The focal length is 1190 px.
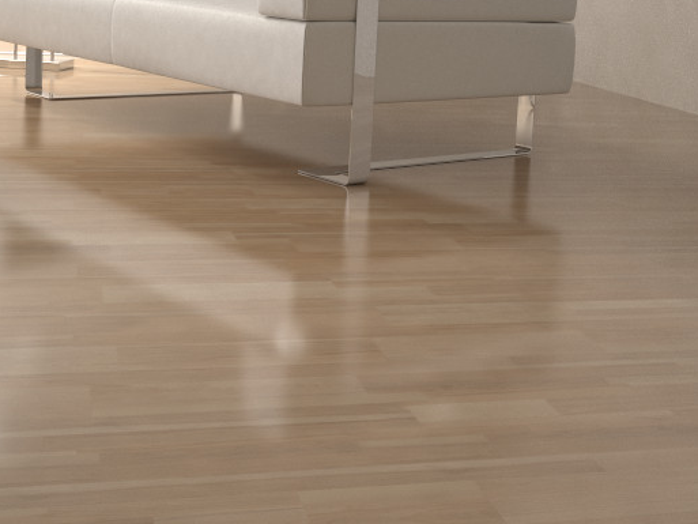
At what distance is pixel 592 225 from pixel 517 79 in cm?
66

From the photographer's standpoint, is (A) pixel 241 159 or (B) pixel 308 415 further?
(A) pixel 241 159

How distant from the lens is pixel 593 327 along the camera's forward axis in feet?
5.82

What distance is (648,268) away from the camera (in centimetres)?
212

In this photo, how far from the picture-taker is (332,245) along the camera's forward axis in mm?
2172

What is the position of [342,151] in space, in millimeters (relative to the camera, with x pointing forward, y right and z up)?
(3167, -18, 292)

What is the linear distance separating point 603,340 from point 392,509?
63cm

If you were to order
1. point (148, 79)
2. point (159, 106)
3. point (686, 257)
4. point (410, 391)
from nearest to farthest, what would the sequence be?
point (410, 391) → point (686, 257) → point (159, 106) → point (148, 79)

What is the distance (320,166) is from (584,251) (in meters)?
0.90

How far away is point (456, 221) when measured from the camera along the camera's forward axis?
7.93 feet

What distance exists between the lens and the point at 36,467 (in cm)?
124

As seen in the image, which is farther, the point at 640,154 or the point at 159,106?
the point at 159,106

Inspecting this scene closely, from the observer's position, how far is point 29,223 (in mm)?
2223

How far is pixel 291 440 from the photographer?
1334 millimetres

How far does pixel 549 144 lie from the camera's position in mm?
3455

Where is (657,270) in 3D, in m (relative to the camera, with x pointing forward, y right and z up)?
(2.11, 0.54, -0.01)

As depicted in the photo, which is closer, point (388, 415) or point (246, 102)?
point (388, 415)

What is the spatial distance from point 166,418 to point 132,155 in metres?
1.68

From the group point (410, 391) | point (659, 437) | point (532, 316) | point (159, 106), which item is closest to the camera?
point (659, 437)

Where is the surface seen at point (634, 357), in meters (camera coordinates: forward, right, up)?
(1.65, 0.39, -0.13)

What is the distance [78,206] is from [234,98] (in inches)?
71.8

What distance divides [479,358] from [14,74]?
3388 mm

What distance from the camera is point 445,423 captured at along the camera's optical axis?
140cm
